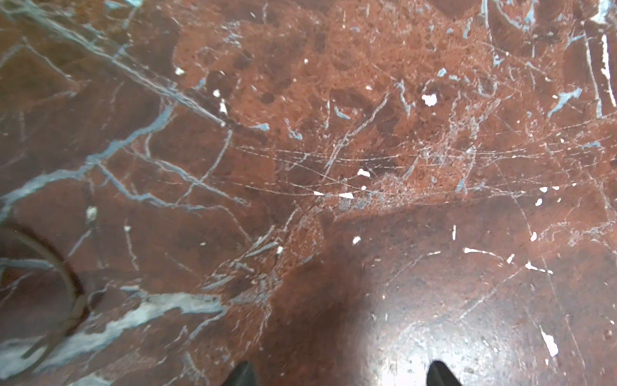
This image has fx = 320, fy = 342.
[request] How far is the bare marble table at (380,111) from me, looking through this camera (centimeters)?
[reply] 13.4 centimeters.
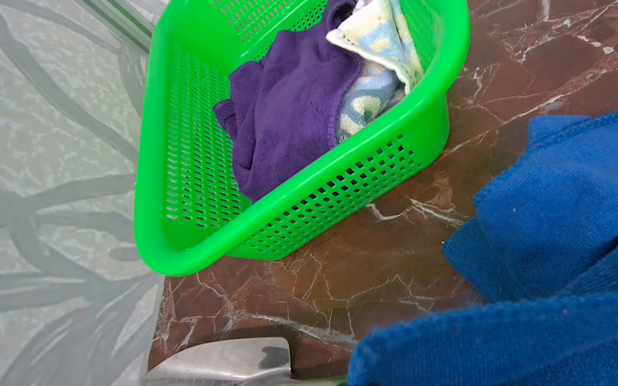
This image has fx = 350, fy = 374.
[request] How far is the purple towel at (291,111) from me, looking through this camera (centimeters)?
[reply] 25.6 centimeters.
